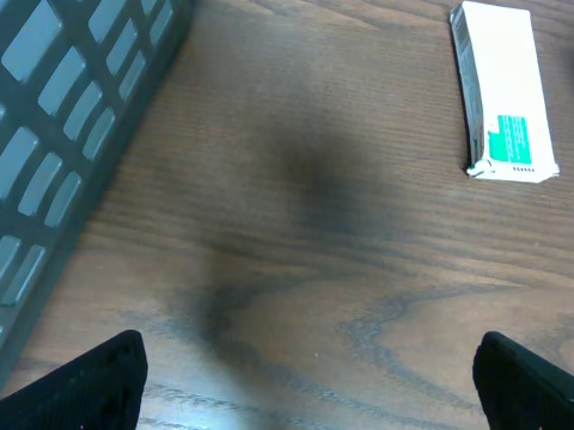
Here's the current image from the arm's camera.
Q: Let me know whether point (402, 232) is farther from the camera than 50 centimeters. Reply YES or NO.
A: NO
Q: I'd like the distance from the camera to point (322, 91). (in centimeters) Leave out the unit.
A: 26.0
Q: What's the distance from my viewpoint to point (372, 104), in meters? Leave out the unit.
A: 0.259
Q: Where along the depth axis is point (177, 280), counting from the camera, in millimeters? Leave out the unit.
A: 220
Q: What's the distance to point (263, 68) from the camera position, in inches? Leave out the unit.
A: 10.3
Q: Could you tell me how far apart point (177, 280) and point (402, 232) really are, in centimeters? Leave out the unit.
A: 13.5
